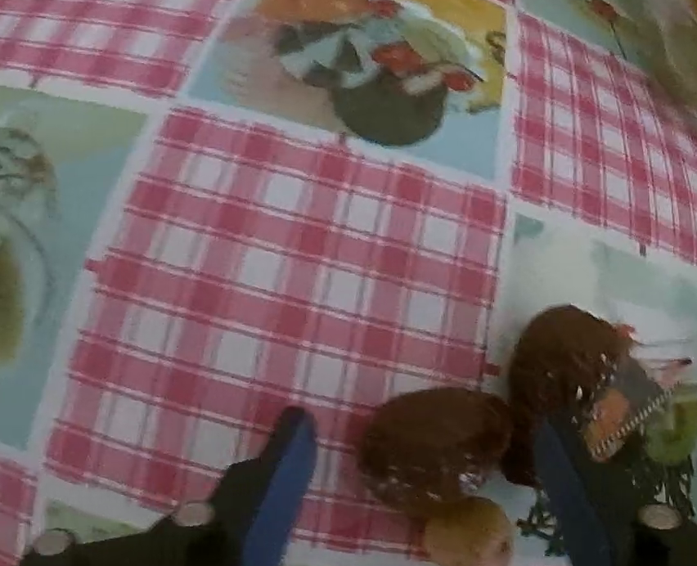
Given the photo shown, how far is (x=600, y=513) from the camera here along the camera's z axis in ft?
0.232

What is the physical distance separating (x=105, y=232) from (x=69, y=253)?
0.043 ft

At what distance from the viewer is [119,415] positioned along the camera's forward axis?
4.92 inches

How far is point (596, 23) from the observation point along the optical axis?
0.232 m

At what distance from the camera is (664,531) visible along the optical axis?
6.2cm

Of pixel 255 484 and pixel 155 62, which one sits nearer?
pixel 255 484

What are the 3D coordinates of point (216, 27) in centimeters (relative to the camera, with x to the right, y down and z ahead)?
(-5.4, -9.7, 17.1)

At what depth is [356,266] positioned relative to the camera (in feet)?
0.497

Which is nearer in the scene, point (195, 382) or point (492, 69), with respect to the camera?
point (195, 382)

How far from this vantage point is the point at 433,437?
0.114 meters

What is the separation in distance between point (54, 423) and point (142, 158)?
0.279 feet

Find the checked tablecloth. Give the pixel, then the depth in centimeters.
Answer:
(282, 242), 15.0 centimeters

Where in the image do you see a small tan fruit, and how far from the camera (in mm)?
(468, 538), 113 mm

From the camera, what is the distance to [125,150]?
0.491 feet

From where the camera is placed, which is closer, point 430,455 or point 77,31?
point 430,455

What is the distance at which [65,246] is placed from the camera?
137mm

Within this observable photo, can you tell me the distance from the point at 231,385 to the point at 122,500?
46 mm

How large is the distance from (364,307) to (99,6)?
163 mm

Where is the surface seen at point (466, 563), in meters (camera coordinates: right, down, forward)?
(0.028, 0.072, 0.111)
